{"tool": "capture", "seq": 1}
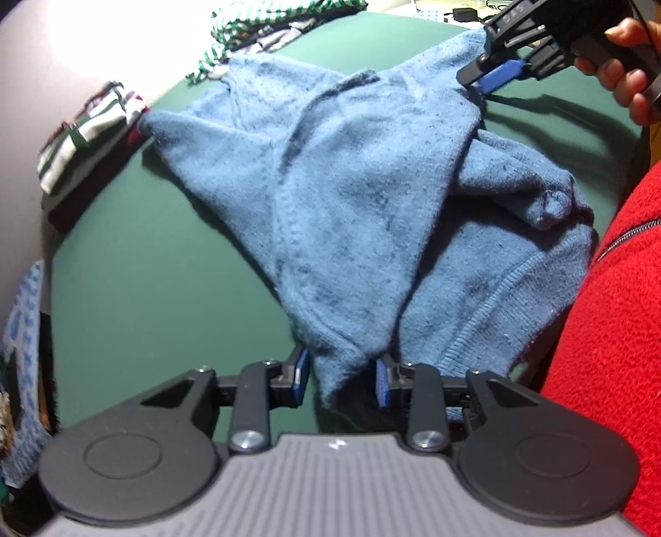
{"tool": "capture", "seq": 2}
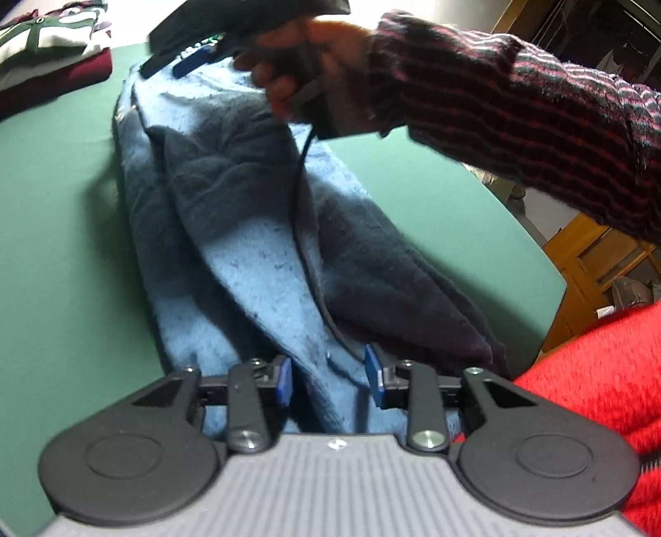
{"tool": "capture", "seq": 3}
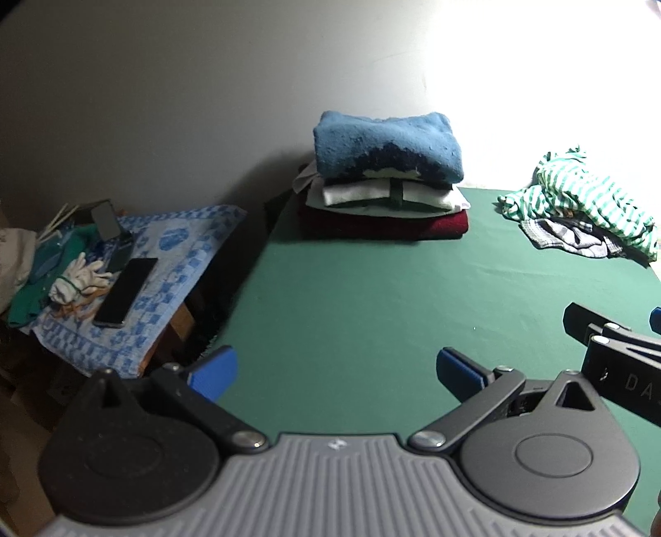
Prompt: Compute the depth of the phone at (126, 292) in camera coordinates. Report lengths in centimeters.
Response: About 44.9 cm from the camera.

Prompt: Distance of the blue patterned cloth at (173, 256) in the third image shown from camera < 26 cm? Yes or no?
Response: no

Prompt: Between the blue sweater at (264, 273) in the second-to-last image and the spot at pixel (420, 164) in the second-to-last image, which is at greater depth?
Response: The spot at pixel (420, 164) in the second-to-last image sits farther back.

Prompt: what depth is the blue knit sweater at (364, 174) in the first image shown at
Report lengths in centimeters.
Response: Close to 20.8 cm.

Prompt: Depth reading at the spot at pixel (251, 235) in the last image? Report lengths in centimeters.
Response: Depth: 76.8 cm.

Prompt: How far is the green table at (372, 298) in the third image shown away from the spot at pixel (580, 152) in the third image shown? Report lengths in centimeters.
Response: approx 61.7 cm

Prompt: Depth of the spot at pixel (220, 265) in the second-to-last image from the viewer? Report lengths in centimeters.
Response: Roughly 16.6 cm from the viewpoint.

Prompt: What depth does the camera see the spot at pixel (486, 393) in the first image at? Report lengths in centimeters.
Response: It's about 7.6 cm away.

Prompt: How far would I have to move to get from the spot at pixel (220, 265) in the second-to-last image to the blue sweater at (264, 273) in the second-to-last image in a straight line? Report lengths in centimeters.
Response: I get 2.6 cm.

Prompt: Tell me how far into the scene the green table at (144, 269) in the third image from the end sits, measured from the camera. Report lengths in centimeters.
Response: It's roughly 27.0 cm from the lens.

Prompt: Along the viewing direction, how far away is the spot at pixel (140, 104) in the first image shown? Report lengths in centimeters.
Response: About 38.6 cm.

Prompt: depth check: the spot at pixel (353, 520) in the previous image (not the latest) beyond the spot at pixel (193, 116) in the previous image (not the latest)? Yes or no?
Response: no

